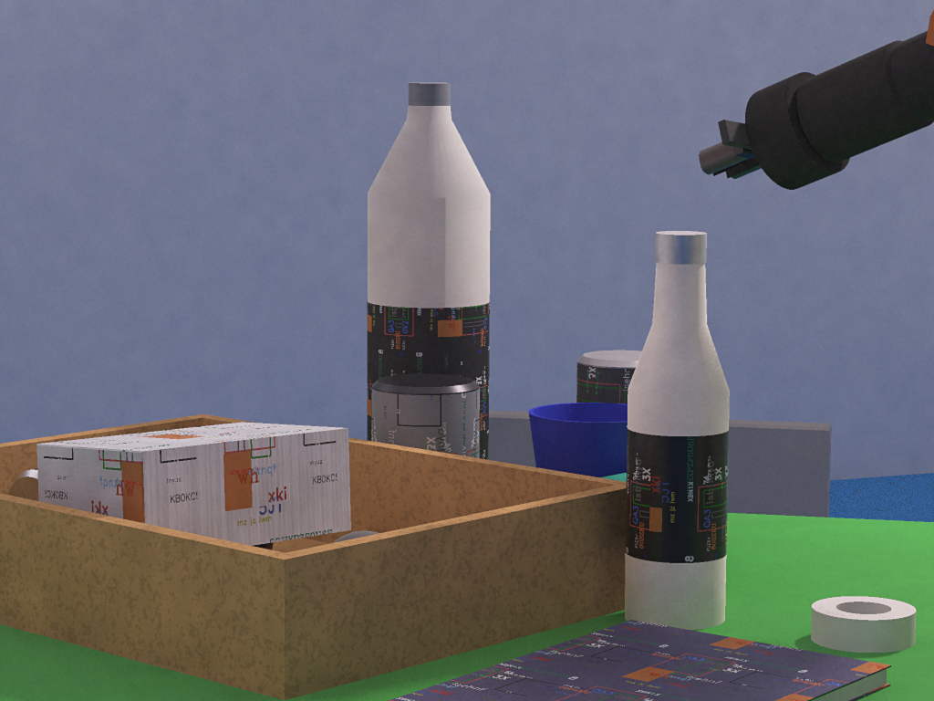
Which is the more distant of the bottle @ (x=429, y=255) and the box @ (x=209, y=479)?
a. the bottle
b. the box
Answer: a.
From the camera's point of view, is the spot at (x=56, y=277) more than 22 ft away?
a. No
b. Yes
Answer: a.
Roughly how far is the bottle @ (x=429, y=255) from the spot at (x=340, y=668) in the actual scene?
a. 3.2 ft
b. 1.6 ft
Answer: b.
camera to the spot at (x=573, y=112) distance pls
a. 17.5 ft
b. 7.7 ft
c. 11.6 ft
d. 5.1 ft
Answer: a.
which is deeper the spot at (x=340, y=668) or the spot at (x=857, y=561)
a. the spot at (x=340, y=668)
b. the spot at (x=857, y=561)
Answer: b.
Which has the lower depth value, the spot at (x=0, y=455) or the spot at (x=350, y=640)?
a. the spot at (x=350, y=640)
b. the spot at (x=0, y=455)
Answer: a.
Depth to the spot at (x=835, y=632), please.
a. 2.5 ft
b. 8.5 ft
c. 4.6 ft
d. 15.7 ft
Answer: c.
